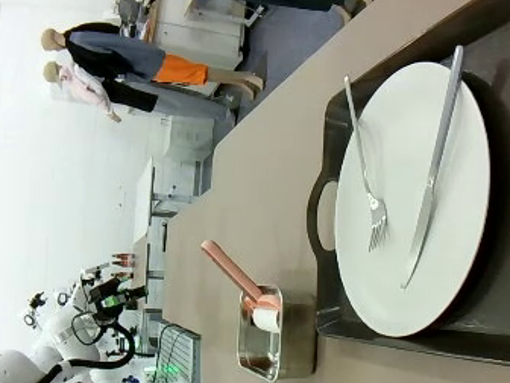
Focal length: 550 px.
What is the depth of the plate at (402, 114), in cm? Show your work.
True size ≈ 25.7 cm
Opposite edges: (385, 335), (439, 63)
Size in the image = sqrt((439 - 385)^2 + (335 - 63)^2) = 277 px
Distance from the camera = focal length * true size / size in the image = 550 * 25.7 / 277 = 51.0 cm
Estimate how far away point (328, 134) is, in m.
0.668
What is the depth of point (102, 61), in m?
3.644
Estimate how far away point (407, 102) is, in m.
0.515
